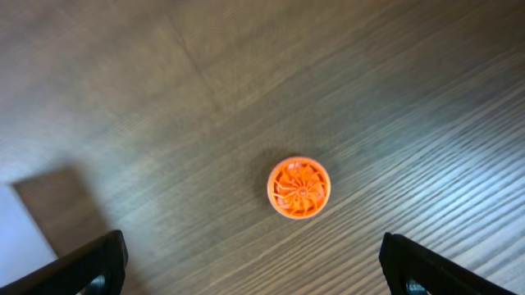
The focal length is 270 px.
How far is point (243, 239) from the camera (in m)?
0.24
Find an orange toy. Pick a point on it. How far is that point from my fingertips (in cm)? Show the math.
Where the fingertips would meet: at (259, 244), depth ≈ 9.5 cm
Orange toy: at (299, 185), depth ≈ 21.7 cm
Ahead = object depth − fingertip depth = 21.7 − 9.5 = 12.2 cm
Right of the fingertips ≈ 3.3 cm
Down from the fingertips ≈ -0.3 cm
Distance = √(ahead² + right² + down²) = √(12.2² + 3.3² + (-0.3)²) = 12.6 cm
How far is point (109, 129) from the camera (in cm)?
23.3
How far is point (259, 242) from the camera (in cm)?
24.3
